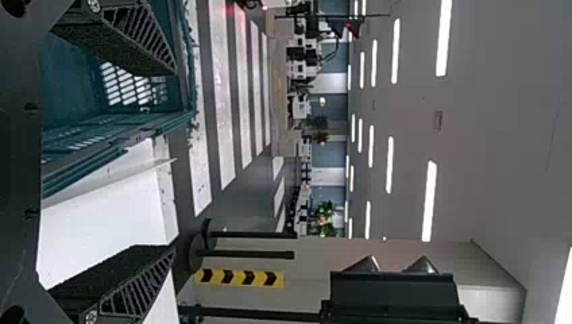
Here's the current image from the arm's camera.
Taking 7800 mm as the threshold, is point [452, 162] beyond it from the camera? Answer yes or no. No
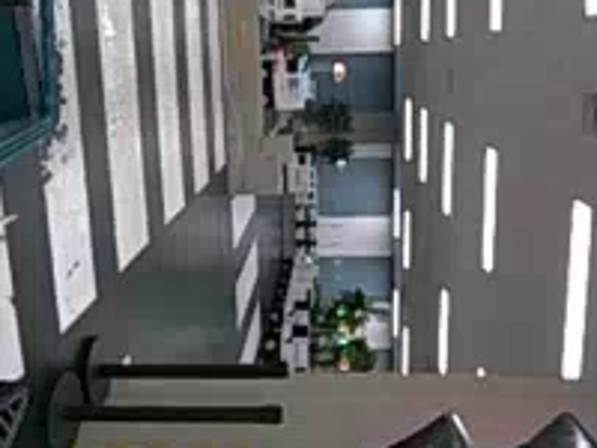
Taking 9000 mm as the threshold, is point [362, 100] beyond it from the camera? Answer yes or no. Yes
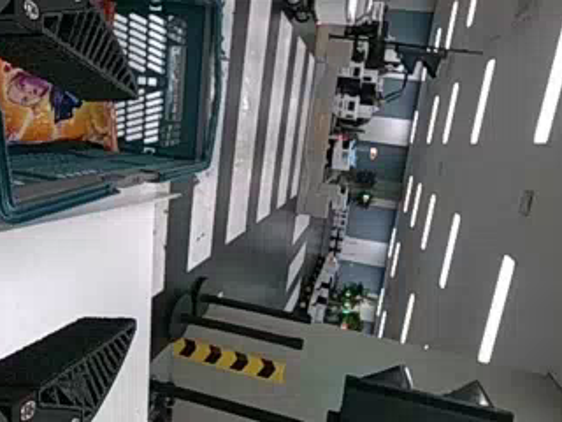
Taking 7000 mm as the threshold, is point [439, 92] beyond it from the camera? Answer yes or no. Yes
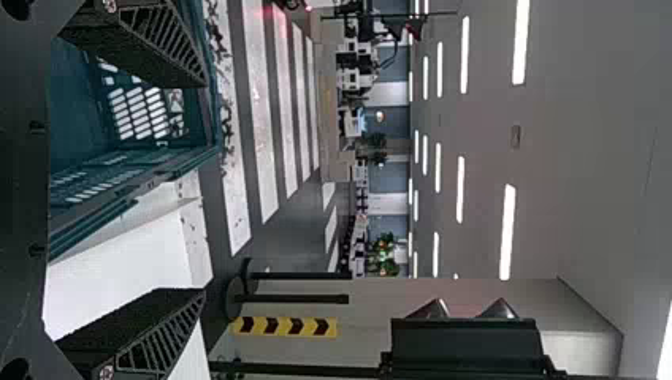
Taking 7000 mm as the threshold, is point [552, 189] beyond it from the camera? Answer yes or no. No
